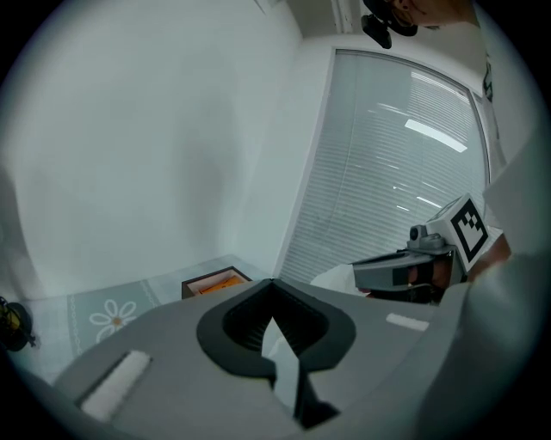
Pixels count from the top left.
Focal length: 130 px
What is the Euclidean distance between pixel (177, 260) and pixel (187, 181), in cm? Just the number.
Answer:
30.1
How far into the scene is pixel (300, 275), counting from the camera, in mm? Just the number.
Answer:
617
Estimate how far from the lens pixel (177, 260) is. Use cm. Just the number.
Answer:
41.9
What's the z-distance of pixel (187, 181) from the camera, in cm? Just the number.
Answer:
38.5
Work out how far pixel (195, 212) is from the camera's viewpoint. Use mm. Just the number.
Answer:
450
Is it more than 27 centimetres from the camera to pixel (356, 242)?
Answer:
yes
